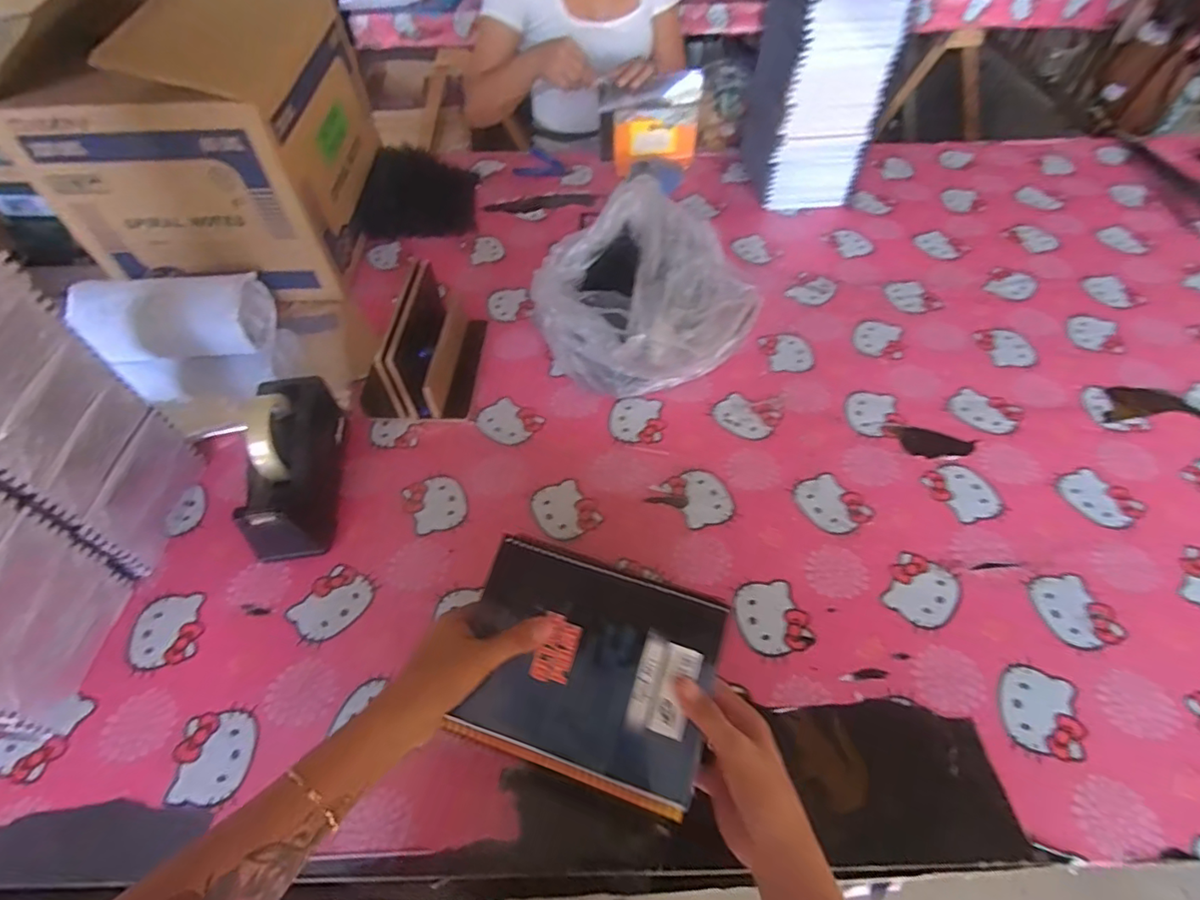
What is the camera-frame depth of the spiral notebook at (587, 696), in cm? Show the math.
Opposite edges: (475, 611), (711, 689)
True span across the line of sight ≈ 19.7 cm
Apparent span = √((711 - 475)² + (689 - 611)²) = 249 px
Focal length ≈ 560 px
Depth = focal length · true span / apparent span = 560 · 19.7 / 249 = 44.3 cm
